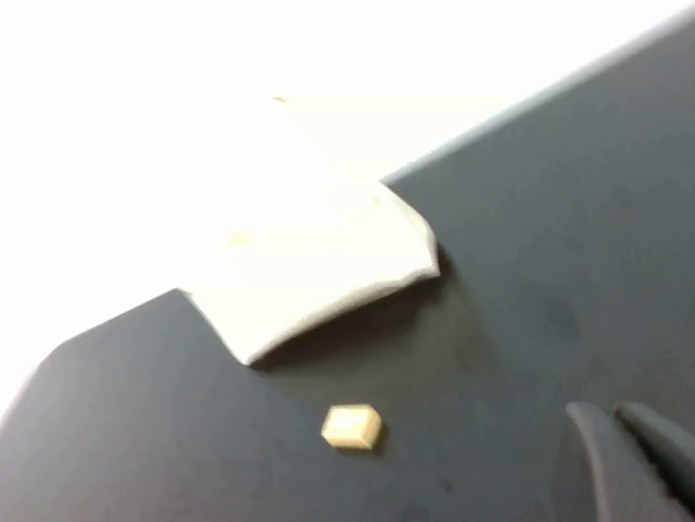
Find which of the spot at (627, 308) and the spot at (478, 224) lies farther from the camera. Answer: The spot at (478, 224).
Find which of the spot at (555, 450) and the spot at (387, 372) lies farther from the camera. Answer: The spot at (387, 372).
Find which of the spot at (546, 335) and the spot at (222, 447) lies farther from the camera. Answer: The spot at (222, 447).
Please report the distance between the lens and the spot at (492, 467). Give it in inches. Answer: 12.5in.
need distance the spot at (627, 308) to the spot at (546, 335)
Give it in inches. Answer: 1.7in.
